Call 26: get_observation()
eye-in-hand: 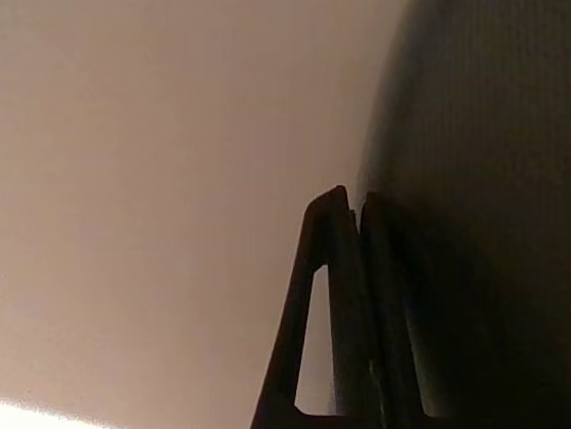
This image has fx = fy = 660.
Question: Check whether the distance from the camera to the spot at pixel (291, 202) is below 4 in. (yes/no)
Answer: No.

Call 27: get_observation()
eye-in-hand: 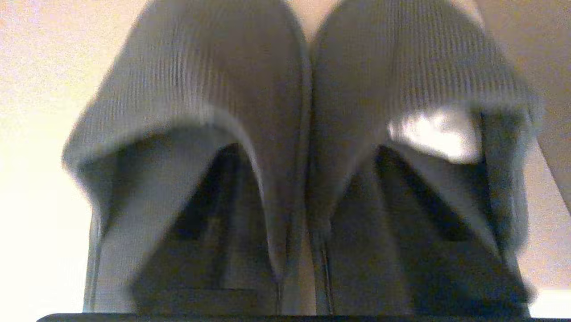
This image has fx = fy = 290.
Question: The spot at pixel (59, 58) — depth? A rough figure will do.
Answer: 7 in.

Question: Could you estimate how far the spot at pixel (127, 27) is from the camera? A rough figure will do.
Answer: 7 in.

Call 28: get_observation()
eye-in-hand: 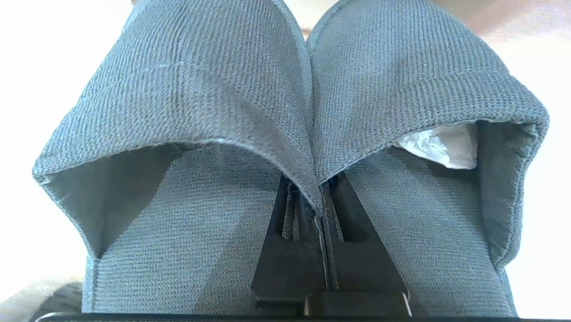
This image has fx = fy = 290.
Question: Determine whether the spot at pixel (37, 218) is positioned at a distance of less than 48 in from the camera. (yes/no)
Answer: Yes.

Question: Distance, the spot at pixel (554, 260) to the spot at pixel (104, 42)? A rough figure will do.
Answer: 33 in.

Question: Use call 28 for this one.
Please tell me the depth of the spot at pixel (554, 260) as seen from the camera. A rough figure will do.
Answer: 18 in.

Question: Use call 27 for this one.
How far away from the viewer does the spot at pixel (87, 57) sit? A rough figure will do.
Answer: 7 in.

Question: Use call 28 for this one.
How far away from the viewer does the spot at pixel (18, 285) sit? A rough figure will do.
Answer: 21 in.

